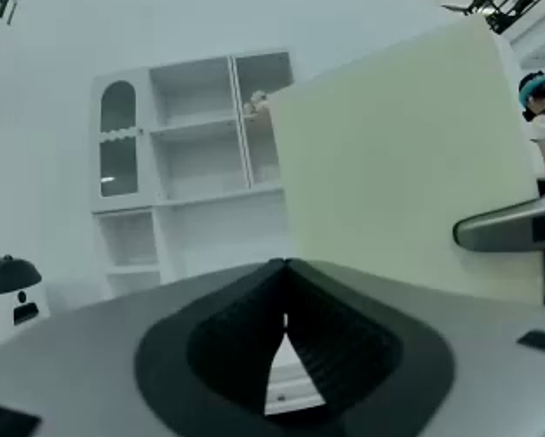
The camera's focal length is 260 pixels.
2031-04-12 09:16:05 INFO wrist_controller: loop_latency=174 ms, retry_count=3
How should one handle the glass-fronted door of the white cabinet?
Gently, without striking the glass
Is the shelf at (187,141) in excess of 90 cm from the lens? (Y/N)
Y.
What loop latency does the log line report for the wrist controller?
174 ms
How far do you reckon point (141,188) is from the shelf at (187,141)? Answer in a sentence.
In the real scene, point (141,188) and the shelf at (187,141) are separated by 36 cm, point to point.
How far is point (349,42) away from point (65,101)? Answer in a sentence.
Going straight from point (349,42) to point (65,101) covers 174 cm.
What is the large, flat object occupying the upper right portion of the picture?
A pale yellow-green panel
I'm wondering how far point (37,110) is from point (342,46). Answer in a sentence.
Measured point to point, point (342,46) and point (37,110) are 191 cm apart.
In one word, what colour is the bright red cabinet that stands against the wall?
White
